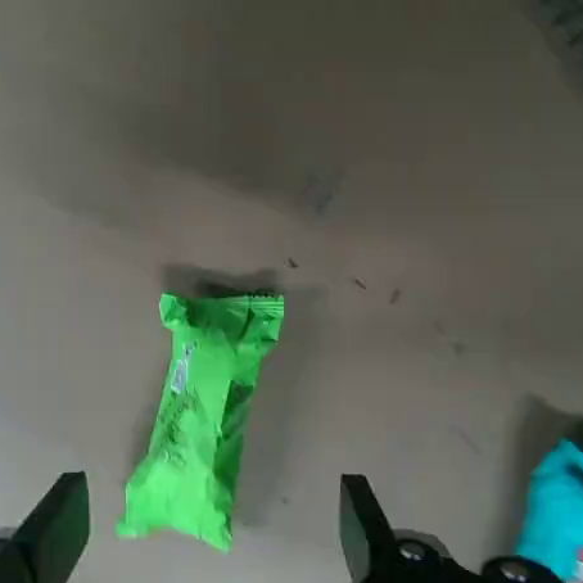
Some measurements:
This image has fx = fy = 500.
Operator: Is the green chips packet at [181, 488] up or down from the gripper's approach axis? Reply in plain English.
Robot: In the gripper's frame, pointing straight at the green chips packet at [181, 488] requires the gripper to move down.
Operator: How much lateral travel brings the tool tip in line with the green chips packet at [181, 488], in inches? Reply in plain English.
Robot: To be in line with the green chips packet at [181, 488], the fingertips should slide 0.8 inches left.
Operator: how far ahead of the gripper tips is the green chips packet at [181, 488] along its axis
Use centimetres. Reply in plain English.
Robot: To be level with the green chips packet at [181, 488], the gripper must still advance 6.4 centimetres.
